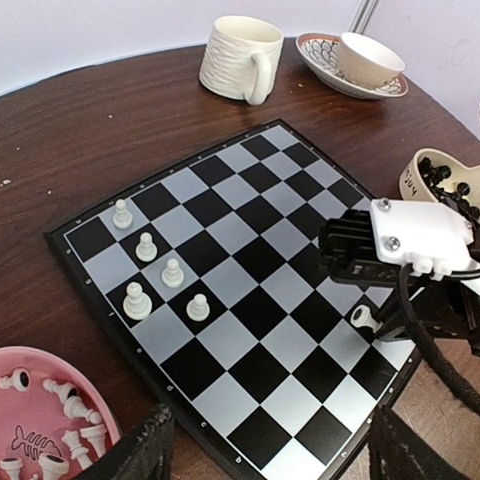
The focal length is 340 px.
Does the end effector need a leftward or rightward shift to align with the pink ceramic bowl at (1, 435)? left
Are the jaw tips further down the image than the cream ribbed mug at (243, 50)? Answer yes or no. yes
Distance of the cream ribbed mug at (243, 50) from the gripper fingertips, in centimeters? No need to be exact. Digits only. 38
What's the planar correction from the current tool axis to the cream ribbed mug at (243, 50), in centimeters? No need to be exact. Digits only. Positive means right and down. -3, -16
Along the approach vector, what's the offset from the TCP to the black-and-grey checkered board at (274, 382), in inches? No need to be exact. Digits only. 4
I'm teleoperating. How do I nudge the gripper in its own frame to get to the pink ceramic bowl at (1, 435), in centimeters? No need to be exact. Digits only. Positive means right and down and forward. -18, 9, 2
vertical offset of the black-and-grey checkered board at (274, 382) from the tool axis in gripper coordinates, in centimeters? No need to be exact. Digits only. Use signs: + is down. 9
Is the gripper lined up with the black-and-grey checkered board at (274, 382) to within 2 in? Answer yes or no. no
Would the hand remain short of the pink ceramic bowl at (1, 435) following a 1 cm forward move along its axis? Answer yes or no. yes
